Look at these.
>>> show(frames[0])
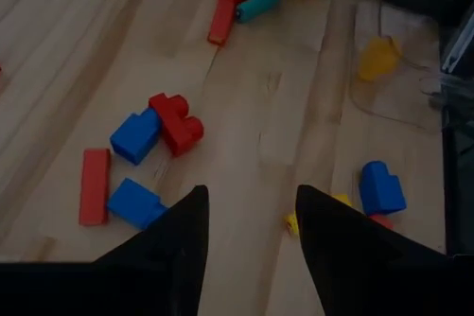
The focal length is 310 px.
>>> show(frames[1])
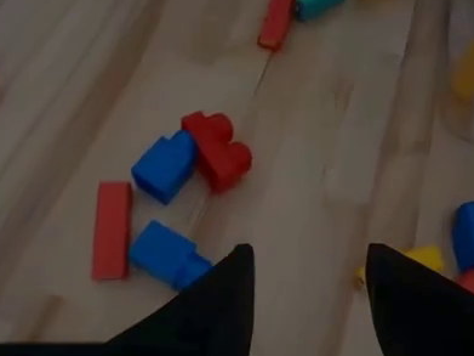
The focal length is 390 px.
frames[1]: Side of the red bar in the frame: left.
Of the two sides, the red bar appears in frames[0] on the left.
